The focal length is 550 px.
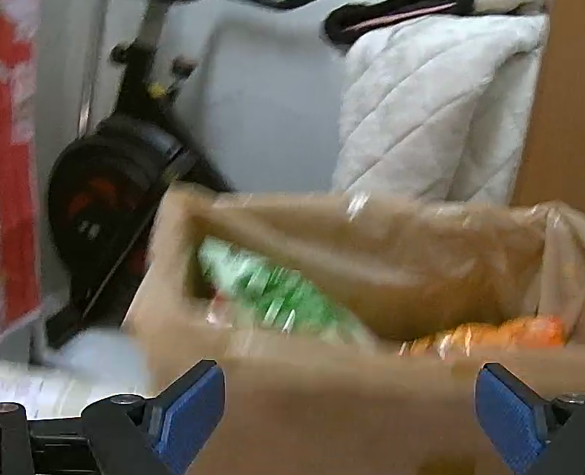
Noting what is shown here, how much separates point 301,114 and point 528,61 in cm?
68.1

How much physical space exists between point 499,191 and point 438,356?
688 millimetres

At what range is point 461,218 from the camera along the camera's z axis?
1.321ft

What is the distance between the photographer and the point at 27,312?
3.623 feet

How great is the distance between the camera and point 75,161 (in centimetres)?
130.8

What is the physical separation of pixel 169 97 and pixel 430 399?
1.117 metres

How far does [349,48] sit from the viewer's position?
101.8 centimetres

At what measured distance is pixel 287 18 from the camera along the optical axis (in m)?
1.305

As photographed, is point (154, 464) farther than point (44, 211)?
No

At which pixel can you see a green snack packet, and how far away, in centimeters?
(279,292), 33.0 centimeters

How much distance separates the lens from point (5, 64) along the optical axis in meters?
0.900

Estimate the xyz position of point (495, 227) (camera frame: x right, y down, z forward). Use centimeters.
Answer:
(15.7, -0.8, 40.8)

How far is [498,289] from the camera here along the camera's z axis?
0.419m

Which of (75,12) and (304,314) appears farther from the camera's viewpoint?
(75,12)

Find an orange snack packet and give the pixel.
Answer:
(487, 337)

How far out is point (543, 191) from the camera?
644 mm

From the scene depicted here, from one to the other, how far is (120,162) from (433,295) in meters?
0.999

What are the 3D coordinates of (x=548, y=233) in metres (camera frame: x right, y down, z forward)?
(0.207, -0.004, 0.416)

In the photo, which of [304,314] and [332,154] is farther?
[332,154]

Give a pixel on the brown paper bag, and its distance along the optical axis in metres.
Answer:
[435, 407], 0.206 metres
